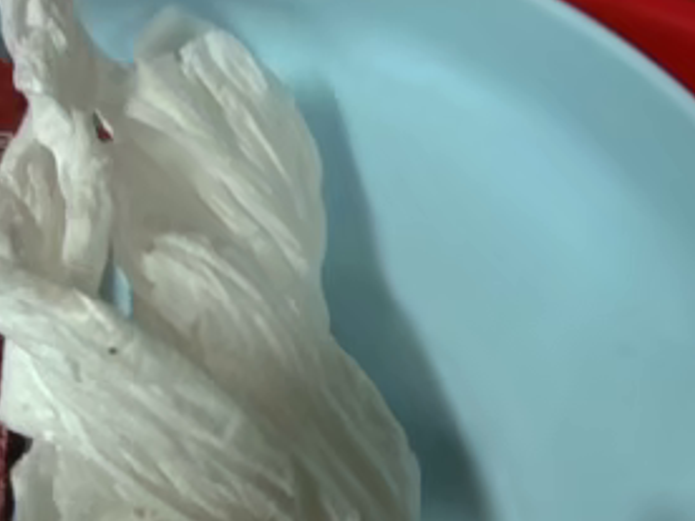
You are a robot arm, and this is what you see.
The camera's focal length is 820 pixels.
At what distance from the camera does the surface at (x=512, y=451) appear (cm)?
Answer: 12.0
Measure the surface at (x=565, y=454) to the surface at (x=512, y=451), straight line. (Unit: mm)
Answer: 7
